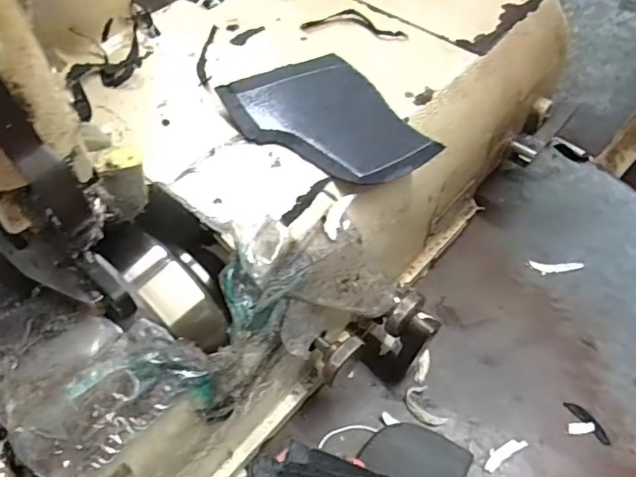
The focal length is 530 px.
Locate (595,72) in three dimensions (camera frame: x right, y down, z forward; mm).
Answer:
(253, -152, 489)

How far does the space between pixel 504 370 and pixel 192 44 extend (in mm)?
318

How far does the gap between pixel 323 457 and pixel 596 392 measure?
0.823 ft

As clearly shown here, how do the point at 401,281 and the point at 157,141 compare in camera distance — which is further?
the point at 401,281

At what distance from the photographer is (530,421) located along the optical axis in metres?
0.360

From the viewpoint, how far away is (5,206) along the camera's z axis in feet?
0.641

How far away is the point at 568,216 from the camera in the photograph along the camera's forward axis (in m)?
0.455

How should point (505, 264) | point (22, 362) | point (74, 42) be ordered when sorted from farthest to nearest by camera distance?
point (505, 264), point (74, 42), point (22, 362)

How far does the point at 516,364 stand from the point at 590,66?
0.292 m

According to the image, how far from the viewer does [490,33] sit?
37.6 centimetres

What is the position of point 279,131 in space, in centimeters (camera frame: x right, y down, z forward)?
(-2.3, -6.4, 31.5)

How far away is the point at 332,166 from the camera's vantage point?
30.2 centimetres

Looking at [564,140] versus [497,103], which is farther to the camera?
[564,140]

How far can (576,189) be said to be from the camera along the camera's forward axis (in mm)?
471

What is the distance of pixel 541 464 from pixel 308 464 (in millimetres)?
211

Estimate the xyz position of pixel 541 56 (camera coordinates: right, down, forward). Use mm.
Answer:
(170, -138, 406)

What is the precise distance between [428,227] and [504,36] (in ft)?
0.474

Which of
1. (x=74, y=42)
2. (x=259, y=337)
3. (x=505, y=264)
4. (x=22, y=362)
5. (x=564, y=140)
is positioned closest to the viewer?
(x=22, y=362)

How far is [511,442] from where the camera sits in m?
0.352

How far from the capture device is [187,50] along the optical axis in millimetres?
362

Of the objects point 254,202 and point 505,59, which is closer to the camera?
point 254,202

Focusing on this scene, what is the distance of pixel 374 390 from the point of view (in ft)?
1.220

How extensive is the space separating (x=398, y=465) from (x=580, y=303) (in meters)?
0.191
